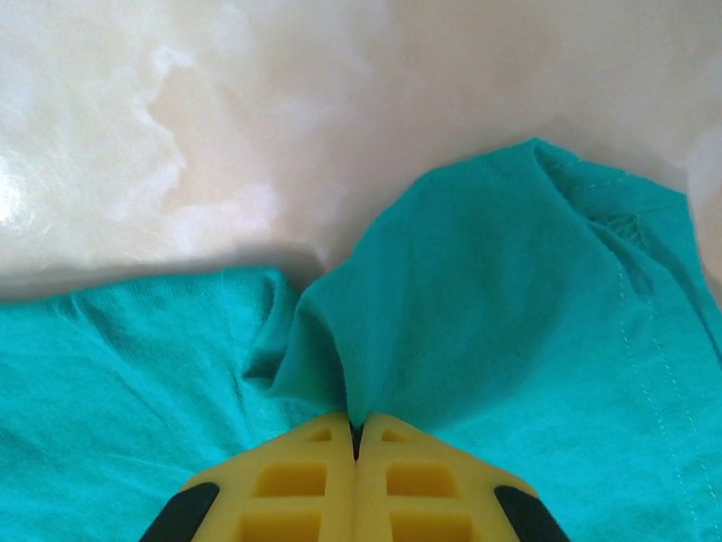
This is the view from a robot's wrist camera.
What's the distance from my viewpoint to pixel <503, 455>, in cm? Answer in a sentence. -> Looking through the camera, pixel <503, 455> is about 11.0 cm away.
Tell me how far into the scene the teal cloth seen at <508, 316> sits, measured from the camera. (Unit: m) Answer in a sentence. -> From the lens, the teal cloth seen at <508, 316> is about 0.094 m away.
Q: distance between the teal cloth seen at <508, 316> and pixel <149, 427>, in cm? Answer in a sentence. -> The actual distance between the teal cloth seen at <508, 316> and pixel <149, 427> is close to 8.4 cm.
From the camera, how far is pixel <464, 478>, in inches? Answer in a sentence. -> Seen from the camera, pixel <464, 478> lies at a depth of 2.6 in.
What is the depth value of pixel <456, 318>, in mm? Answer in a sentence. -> Measured from the camera, pixel <456, 318> is 94 mm away.
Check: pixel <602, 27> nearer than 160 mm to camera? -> Yes
